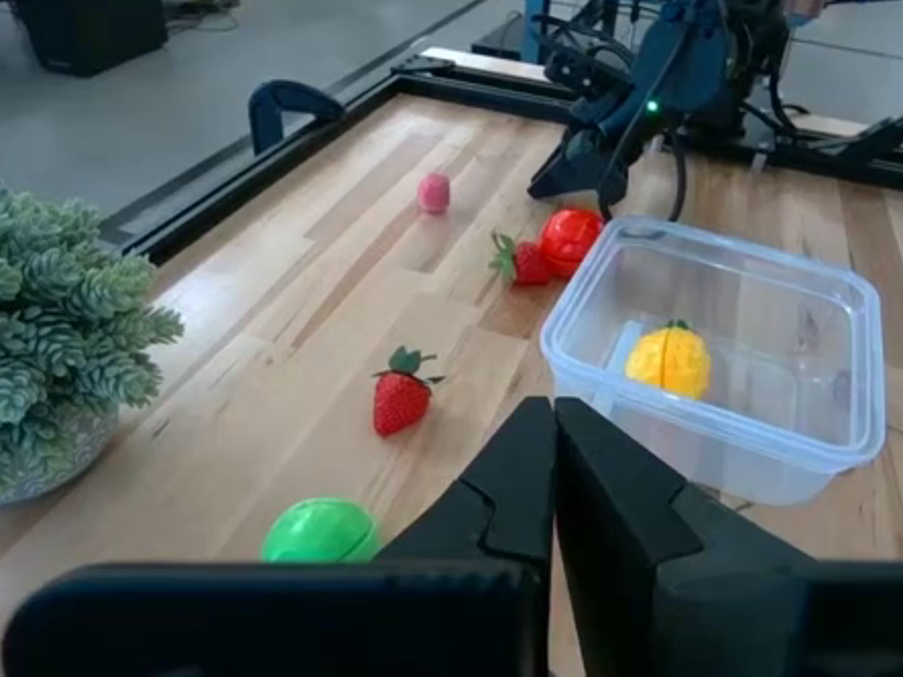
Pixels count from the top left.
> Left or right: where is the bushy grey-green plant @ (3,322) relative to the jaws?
left
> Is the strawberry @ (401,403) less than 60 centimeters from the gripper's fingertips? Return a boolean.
true
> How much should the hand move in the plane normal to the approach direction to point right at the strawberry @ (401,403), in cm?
6.7 left, 11.4 down
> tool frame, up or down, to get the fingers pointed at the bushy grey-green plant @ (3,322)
down
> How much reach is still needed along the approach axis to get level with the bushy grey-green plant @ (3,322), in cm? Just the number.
14.3
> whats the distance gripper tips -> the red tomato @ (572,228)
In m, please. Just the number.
0.390
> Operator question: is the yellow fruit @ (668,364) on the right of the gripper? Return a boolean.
true
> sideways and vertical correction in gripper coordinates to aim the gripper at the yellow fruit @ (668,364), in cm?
8.3 right, 9.9 down
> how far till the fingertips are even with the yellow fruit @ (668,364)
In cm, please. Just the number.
25.0
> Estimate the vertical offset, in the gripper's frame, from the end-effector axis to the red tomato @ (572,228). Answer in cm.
4.9 down
